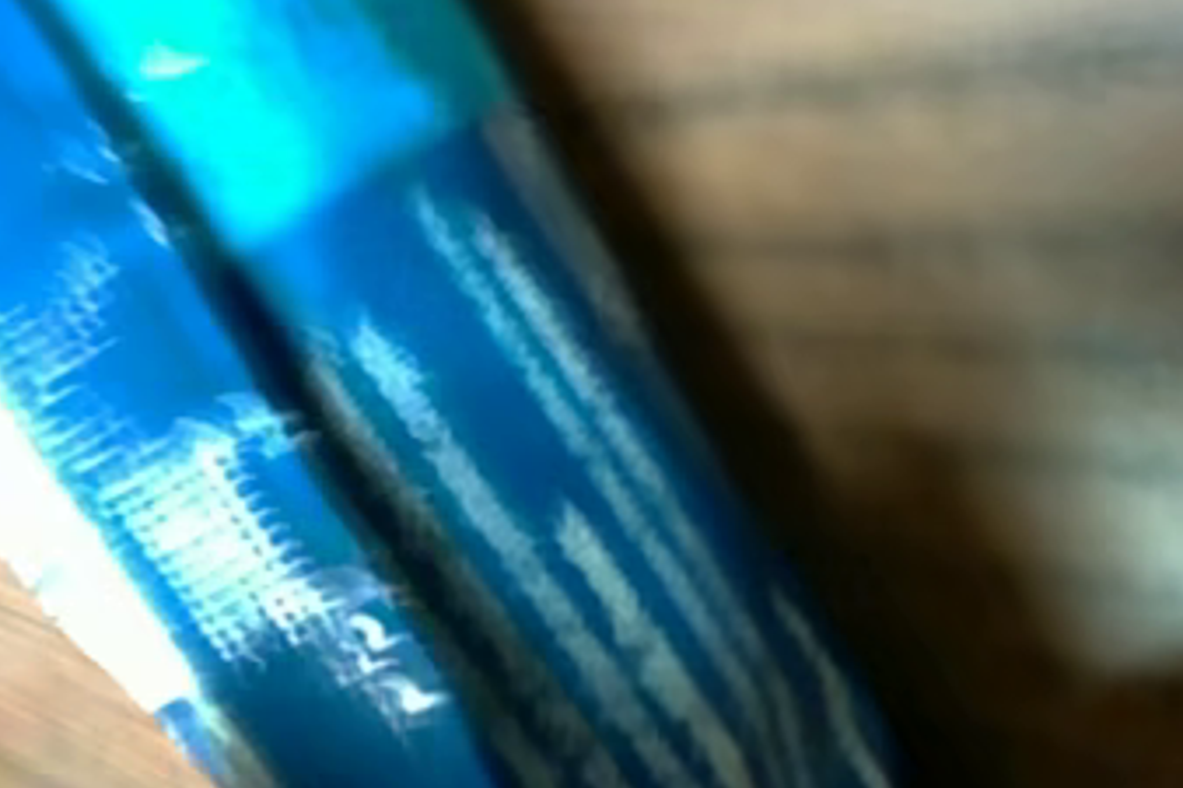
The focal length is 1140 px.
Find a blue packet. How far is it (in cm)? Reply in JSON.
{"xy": [85, 138], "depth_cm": 5.9}
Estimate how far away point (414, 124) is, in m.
0.063
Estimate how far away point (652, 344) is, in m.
0.078
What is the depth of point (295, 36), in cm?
6.0
